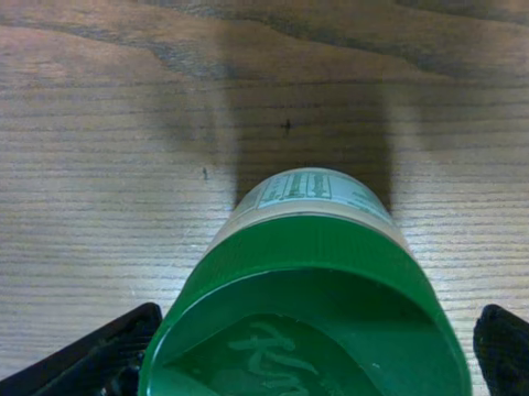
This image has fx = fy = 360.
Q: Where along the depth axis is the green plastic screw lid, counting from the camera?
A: 0.07 metres
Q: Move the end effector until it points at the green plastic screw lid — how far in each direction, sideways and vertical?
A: left by 0.00 metres; up by 0.02 metres
